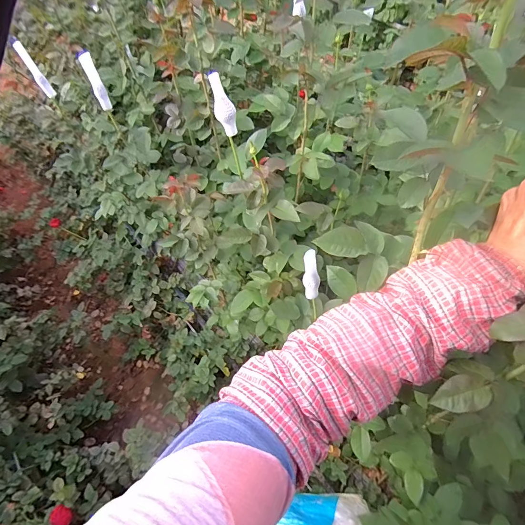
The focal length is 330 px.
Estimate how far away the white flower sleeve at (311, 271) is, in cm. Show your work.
Edges: (306, 251), (314, 299)
Physical size ≈ 7.0 cm
Apparent size = √((314 − 306)² + (299 − 251)²) = 49 px
Depth = focal length × physical size ÷ apparent size = 330 × 7.0 ÷ 49 = 47.1 cm
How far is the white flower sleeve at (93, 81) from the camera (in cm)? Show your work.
Edges: (81, 51), (108, 111)
Physical size ≈ 11.5 cm
Apparent size = √((108 − 81)² + (111 − 51)²) = 66 px
Depth = focal length × physical size ÷ apparent size = 330 × 11.5 ÷ 66 = 57.5 cm
